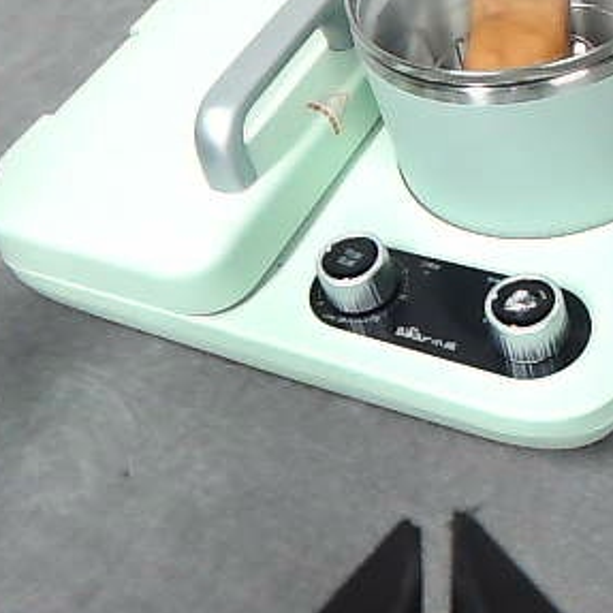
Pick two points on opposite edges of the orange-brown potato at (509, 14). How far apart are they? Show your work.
Physical span ~ 4.2 cm
Opposite edges: (470, 14), (567, 14)
Span in the image = 567 - 470 = 97 px
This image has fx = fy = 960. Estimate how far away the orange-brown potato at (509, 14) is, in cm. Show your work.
Distance = focal length * physical span / span in the image = 960 * 4.2 / 97 = 41.6 cm
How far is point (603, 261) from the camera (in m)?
0.42
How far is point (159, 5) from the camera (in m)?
0.58
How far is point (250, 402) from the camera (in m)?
0.49
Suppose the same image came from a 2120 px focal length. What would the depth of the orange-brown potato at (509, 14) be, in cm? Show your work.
Distance = focal length * physical span / span in the image = 2120 * 4.2 / 97 = 91.8 cm
